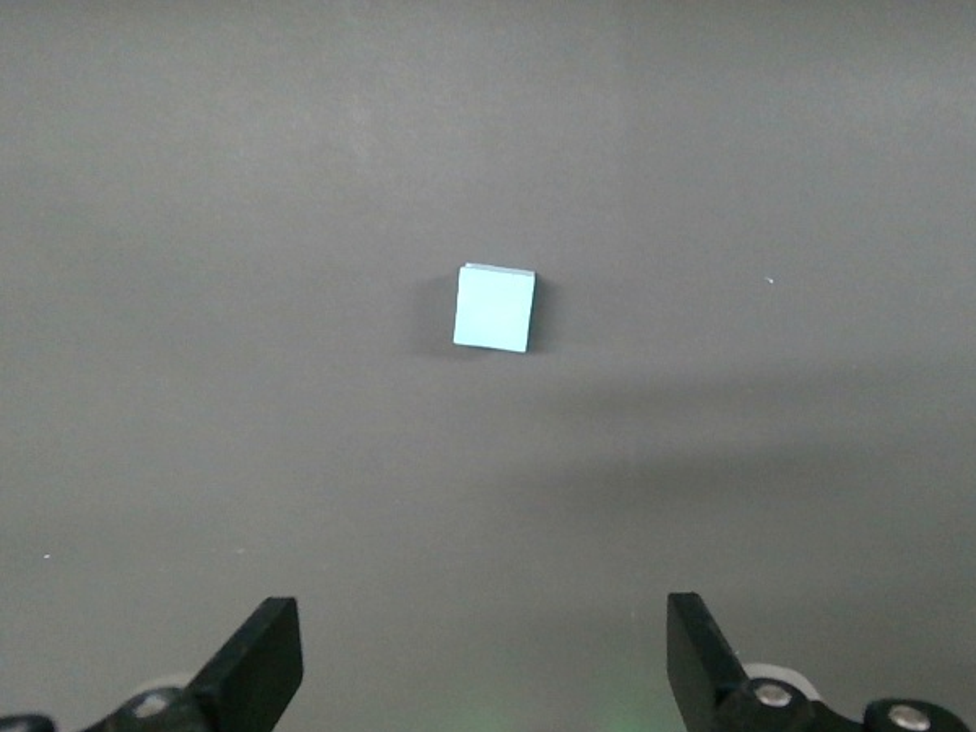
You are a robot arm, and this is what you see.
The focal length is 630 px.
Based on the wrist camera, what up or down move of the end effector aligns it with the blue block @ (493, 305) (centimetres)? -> Up: 10.5 cm.
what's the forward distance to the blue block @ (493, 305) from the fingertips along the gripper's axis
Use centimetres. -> 33.2 cm.
